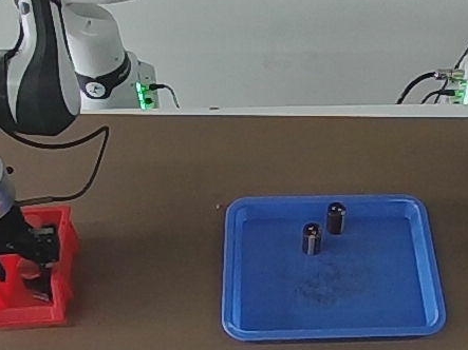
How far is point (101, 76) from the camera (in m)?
1.262
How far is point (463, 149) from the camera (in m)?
1.206
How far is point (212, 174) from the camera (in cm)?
115.7
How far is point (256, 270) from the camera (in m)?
1.037
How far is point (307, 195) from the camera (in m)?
1.103
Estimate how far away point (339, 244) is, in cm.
107.2
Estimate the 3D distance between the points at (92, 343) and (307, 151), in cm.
51.0
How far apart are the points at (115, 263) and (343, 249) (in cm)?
37.0
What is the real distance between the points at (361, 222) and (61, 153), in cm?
55.9
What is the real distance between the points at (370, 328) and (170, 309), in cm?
30.5
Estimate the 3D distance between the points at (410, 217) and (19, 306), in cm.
63.7
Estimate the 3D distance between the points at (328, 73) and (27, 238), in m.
1.286
